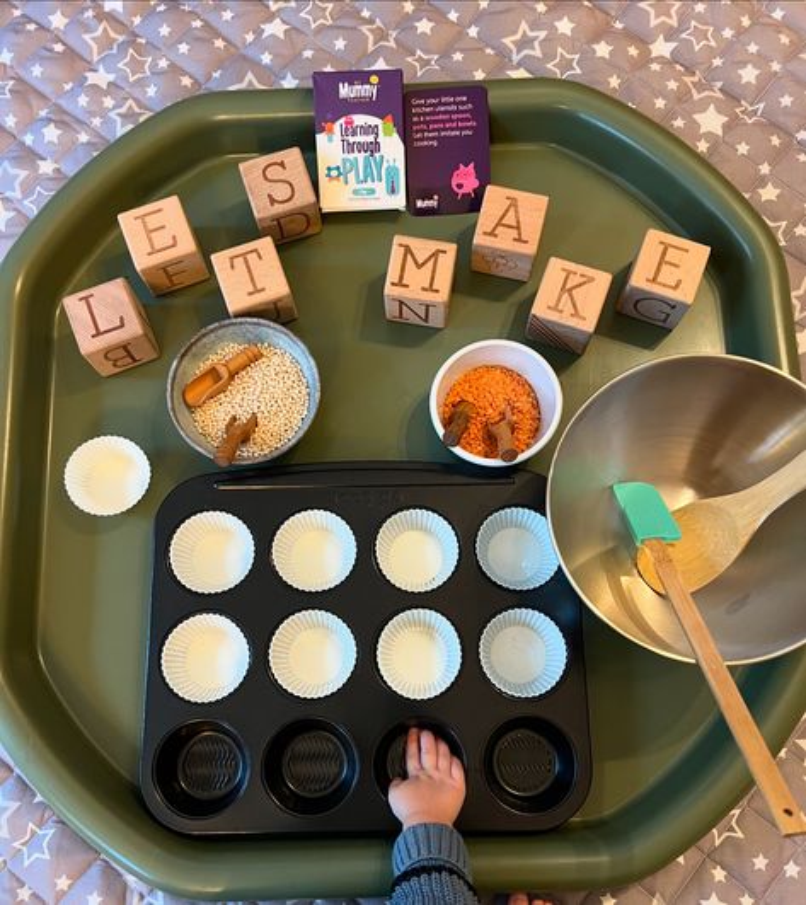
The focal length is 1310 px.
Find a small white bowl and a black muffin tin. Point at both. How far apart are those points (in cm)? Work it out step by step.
Small white bowl: pixel (515, 363), depth ≈ 105.4 cm
Black muffin tin: pixel (362, 718), depth ≈ 101.7 cm
Gap in the image plane ≈ 30.2 cm
Depth gap = 105.4 - 101.7 = 3.7 cm
Distance = √(gap in the image plane² + depth gap²) = √(30.2² + 3.7²) = 30.4 cm
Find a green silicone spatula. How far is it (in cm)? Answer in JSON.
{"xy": [706, 651], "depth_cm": 90.0}
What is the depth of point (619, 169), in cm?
112.8
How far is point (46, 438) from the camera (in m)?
1.092
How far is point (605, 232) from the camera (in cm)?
112.4
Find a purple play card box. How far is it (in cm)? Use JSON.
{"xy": [360, 140], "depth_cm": 110.0}
